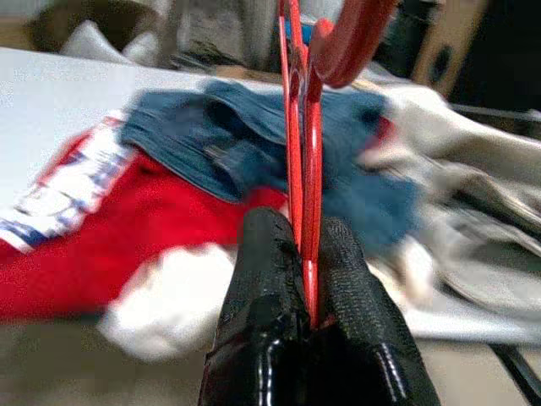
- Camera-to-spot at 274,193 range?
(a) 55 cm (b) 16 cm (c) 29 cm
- c
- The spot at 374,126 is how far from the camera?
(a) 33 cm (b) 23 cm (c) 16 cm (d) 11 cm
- a
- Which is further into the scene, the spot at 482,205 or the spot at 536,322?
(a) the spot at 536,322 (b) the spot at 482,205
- b
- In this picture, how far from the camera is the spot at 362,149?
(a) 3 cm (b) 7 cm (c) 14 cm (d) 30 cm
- d
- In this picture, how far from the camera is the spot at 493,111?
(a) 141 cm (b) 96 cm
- b
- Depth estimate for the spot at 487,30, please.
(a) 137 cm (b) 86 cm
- b
